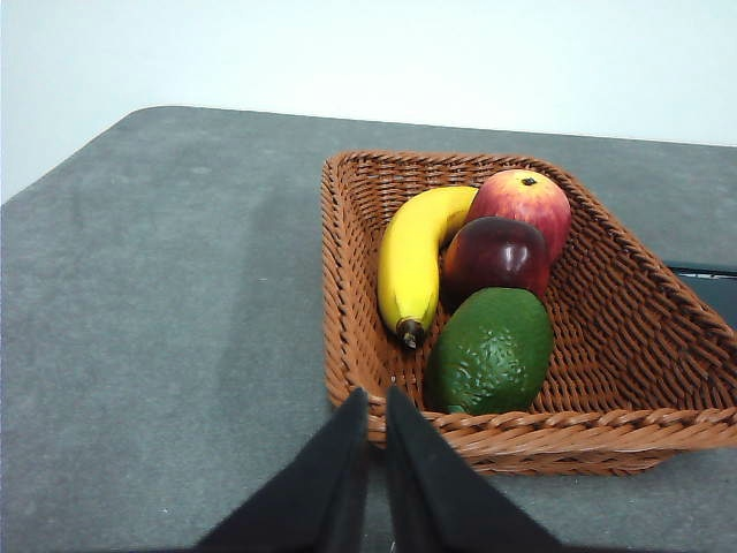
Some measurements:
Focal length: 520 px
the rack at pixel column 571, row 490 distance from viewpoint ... Rack not found.
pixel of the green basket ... Green basket not visible.
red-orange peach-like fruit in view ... True.
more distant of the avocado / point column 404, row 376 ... Point column 404, row 376.
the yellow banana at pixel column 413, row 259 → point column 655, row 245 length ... 26.6 cm.
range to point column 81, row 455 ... 23.6 cm.
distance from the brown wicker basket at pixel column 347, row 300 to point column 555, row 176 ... 23.9 cm.
